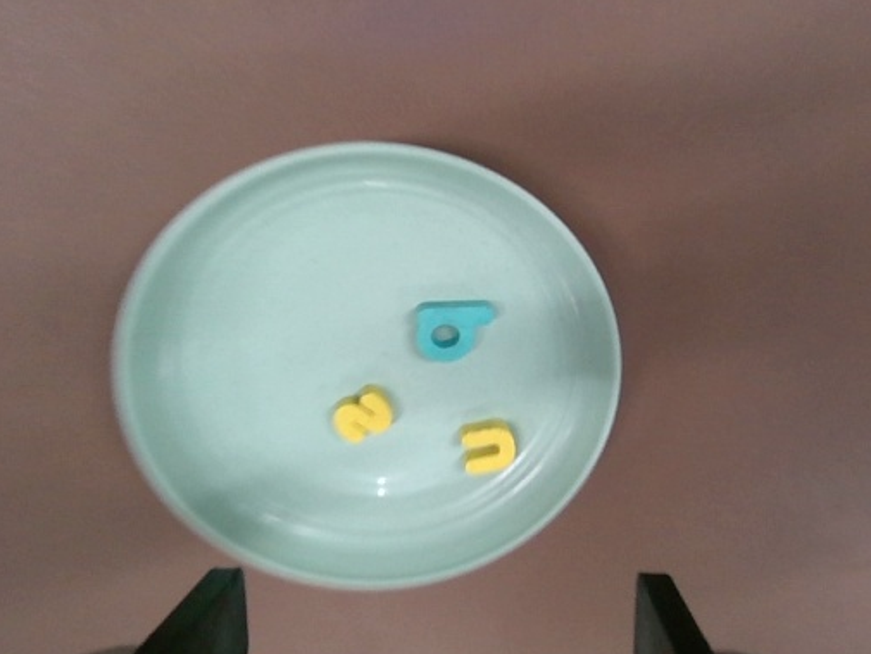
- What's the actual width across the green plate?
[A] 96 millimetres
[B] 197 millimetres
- [B]
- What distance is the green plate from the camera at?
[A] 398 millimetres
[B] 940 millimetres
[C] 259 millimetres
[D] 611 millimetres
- [C]
